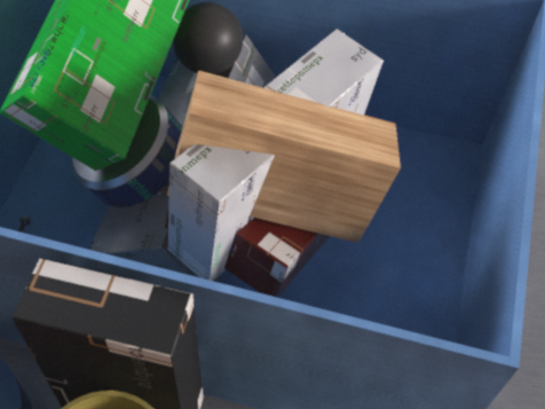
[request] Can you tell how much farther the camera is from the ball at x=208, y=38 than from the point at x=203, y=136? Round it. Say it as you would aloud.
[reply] Fourteen centimetres
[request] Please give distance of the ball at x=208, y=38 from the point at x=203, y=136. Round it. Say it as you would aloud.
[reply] Sixteen centimetres
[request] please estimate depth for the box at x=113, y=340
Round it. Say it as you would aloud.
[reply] Forty-one centimetres
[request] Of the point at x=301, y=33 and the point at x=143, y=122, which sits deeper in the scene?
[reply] The point at x=301, y=33
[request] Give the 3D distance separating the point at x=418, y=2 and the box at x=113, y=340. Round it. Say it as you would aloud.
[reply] Thirty-six centimetres
